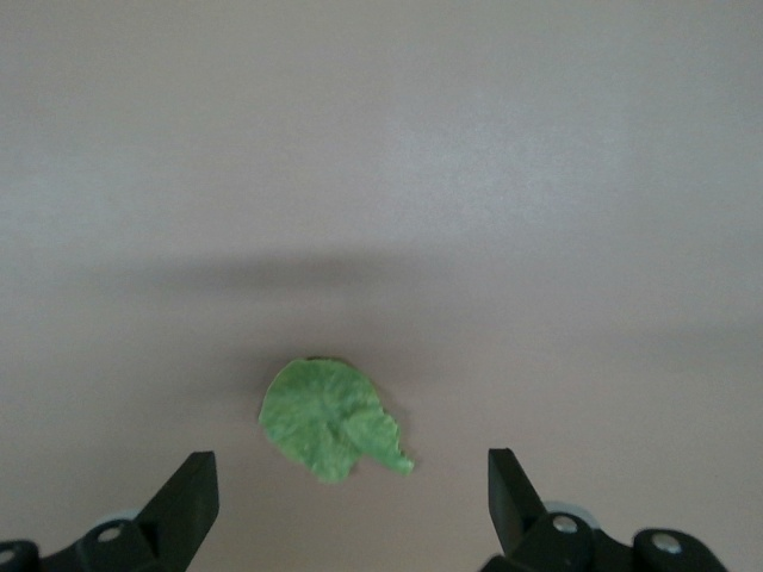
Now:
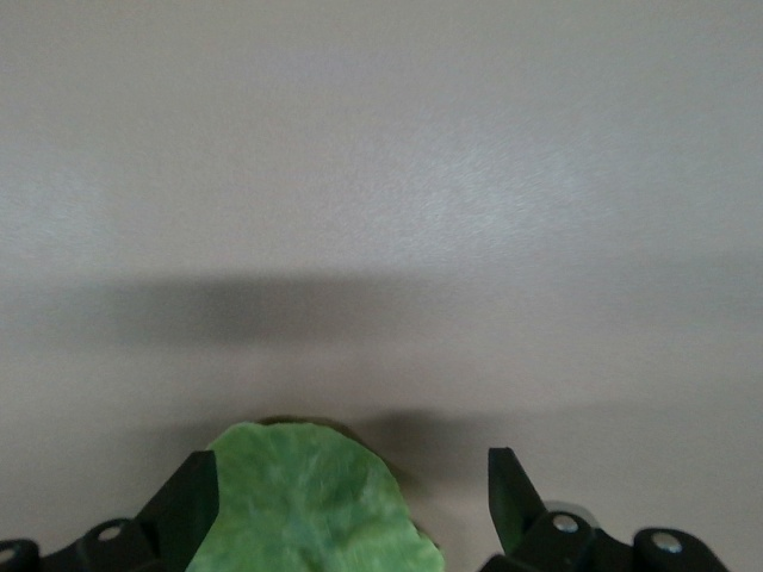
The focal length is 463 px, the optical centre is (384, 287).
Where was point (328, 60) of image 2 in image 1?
[336, 180]
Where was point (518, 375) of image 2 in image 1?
[434, 335]
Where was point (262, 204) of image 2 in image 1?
[305, 251]
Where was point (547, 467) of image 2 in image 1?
[451, 381]
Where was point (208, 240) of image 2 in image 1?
[279, 269]
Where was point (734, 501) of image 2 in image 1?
[547, 398]
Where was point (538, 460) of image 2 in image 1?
[446, 378]
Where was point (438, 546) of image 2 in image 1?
[394, 420]
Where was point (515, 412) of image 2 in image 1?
[433, 354]
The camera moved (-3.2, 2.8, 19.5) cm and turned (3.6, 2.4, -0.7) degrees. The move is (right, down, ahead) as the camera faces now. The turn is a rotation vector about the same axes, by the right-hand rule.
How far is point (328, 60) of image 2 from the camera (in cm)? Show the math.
Same point in image 1: (336, 180)
Lens distortion: small
Without the rotation = (336, 180) rotated by (-3.6, -2.4, 0.7) degrees = (318, 209)
Disparity in y = 209 − 60 = 149 px
Pixels from centre = 209 − 287 = -78 px
Depth = (focal length × move down − pixels from centre × move ahead) / disparity = (463 × 2.8 − (-78) × 19.5) / 149 = (1296.4 − (-1521)) / 149 = 2817.4 / 149 = 18.9 cm
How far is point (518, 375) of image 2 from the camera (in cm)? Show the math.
Same point in image 1: (434, 335)
Lens distortion: small
Without the rotation = (434, 335) rotated by (-3.6, -2.4, 0.7) degrees = (414, 365)
Disparity in x = 414 − 518 = -104 px
Pixels from centre = 414 − 384 = 30 px
Depth = (focal length × move right − pixels from centre × move ahead) / disparity = (463 × (-3.2) − 30 × 19.5) / (-104) = (-1481.6 − 585) / (-104) = -2066.6 / (-104) = 19.9 cm
